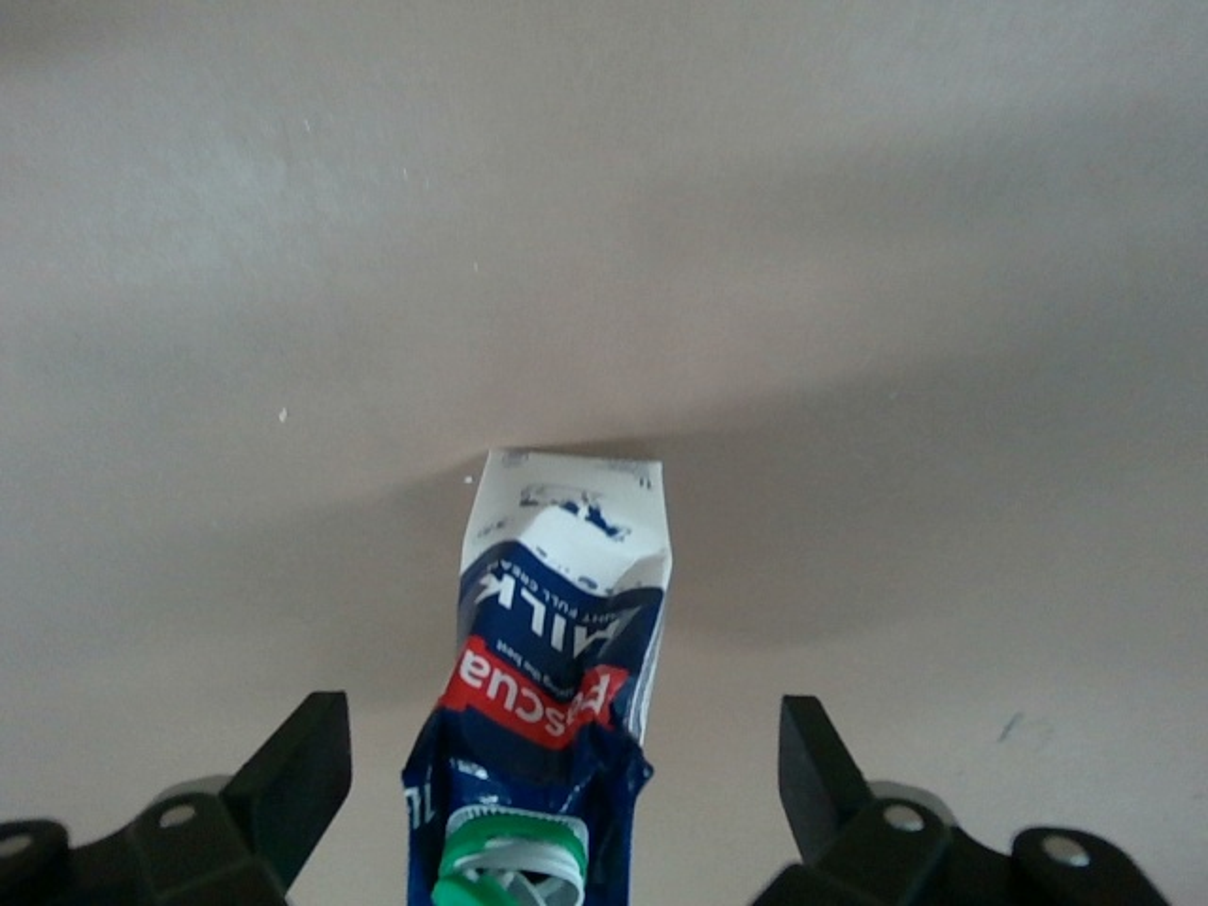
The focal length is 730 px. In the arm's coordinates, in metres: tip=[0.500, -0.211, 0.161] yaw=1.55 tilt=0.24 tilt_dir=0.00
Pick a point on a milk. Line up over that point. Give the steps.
Milk: at (559, 663)
Going straight down, the gripper lands at: (564, 737)
Error right in the picture ≈ -0.001 m
Error up in the picture ≈ 0.009 m
Picture right, in the arm's axes = (cos(yaw), sin(yaw)) = (cos(1.55), sin(1.55)) = (0.021, 1.000)
Picture up, in the arm's axes = (-sin(yaw), cos(yaw)) = (-1.000, 0.021)
Move = error right × picture right + error up × picture up = -0.001 × (0.021, 1.000) + 0.009 × (-1.000, 0.021) = (-0.009, -0.001) m
Target = tip + move = (0.500, -0.211) + (-0.009, -0.001) = (0.491, -0.212) m
Length of the move = √((-0.009)² + (-0.001)²) = 0.009 m
Lined up to begin with (within 0.02 m)? 0.009 < 0.02, so yes
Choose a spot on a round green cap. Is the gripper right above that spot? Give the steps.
Round green cap: at (512, 867)
Going straight down, the gripper lands at: (564, 737)
Error right in the picture ≈ -0.008 m
Error up in the picture ≈ -0.004 m
Picture right, in the arm's axes = (cos(yaw), sin(yaw)) = (cos(1.55), sin(1.55)) = (0.021, 1.000)
Picture up, in the arm's axes = (-sin(yaw), cos(yaw)) = (-1.000, 0.021)
Move = error right × picture right + error up × picture up = -0.008 × (0.021, 1.000) + (-0.004) × (-1.000, 0.021) = (0.004, -0.008) m
Target = tip + move = (0.500, -0.211) + (0.004, -0.008) = (0.504, -0.219) m
Length of the move = √(0.004² + (-0.008)²) = 0.009 m
Lined up (within 0.02 m)? 0.009 < 0.02, so yes
